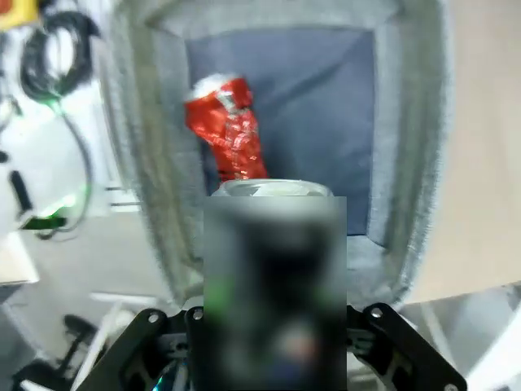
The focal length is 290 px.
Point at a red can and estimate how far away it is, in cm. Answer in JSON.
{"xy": [220, 114], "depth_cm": 19.1}
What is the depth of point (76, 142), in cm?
39.0
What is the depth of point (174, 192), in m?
0.264
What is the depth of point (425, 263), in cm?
32.5
